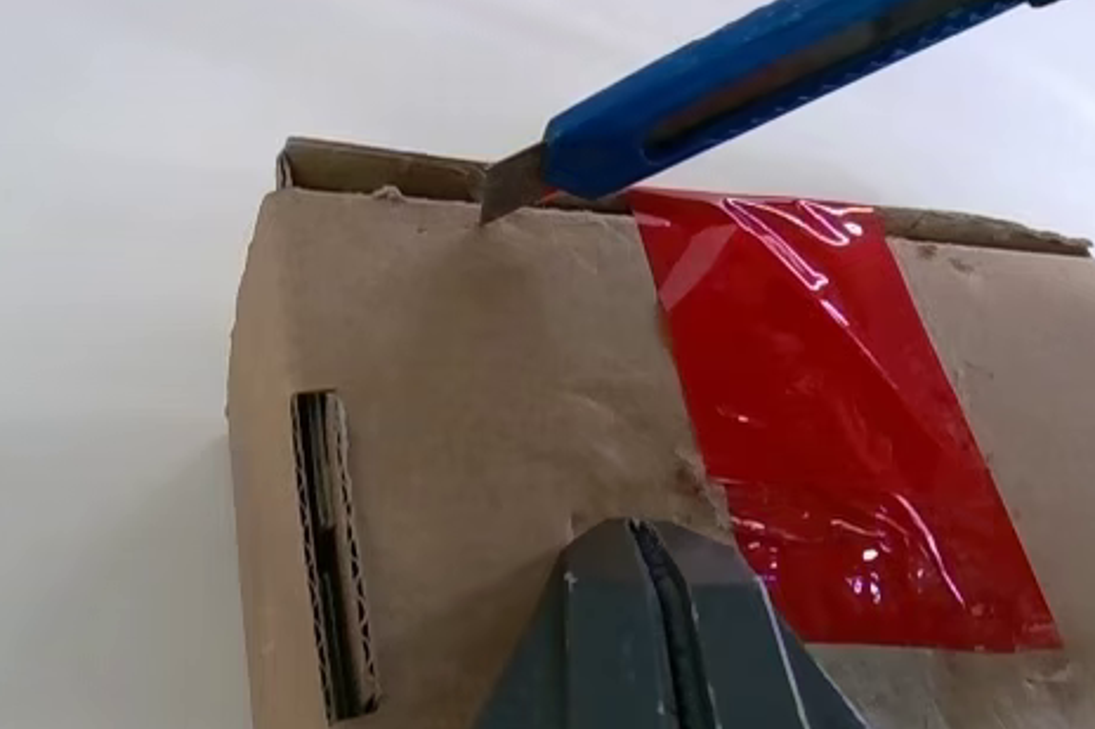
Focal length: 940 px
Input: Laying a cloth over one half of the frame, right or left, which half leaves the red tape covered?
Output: right
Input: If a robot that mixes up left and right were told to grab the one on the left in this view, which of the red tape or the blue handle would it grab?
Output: the red tape
